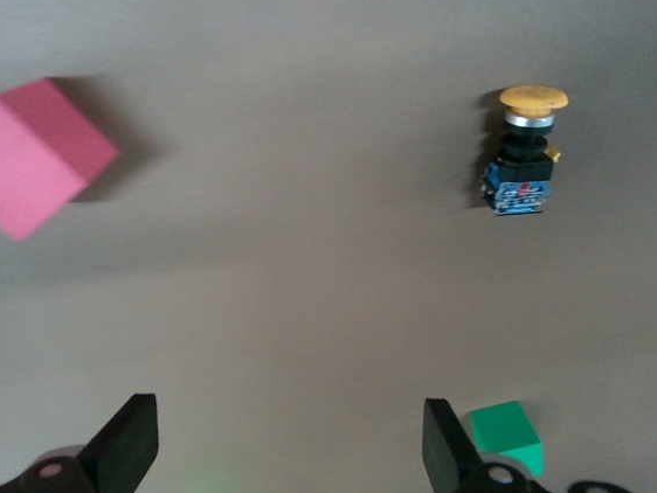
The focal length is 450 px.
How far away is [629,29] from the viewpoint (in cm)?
28.7

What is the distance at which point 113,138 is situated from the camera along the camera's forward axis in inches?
11.52

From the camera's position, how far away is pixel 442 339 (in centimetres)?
40.1

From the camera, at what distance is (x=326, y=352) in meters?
0.40

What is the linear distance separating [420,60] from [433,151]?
6.1 cm

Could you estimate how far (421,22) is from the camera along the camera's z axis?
27.5cm

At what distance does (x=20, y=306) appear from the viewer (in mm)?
349

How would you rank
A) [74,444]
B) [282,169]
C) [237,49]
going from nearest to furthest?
1. [237,49]
2. [282,169]
3. [74,444]

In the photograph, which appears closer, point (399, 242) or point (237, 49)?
point (237, 49)

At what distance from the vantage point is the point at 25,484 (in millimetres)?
97

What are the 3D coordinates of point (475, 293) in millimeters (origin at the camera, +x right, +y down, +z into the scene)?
(122, 40, 380)

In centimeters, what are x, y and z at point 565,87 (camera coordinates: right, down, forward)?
(15.6, -10.5, 30.2)

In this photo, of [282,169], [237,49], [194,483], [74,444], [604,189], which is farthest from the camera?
[194,483]

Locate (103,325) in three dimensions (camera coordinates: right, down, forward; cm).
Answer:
(-18.4, 6.5, 36.5)

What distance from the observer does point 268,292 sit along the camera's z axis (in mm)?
362

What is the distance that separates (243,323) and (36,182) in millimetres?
188

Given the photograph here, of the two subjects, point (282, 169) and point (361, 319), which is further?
point (361, 319)

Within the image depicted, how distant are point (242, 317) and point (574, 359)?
1.021 feet

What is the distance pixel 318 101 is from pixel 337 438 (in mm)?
333

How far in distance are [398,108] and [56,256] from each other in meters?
0.27

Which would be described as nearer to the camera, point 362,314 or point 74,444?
point 362,314

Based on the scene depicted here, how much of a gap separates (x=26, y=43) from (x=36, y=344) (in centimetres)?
23.7

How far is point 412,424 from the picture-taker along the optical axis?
455mm
